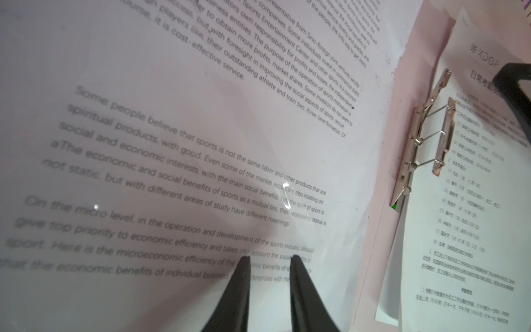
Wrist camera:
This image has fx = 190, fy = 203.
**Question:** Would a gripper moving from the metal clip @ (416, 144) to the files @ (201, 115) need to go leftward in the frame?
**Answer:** Yes

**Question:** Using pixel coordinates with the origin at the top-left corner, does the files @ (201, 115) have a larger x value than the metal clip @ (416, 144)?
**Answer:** No

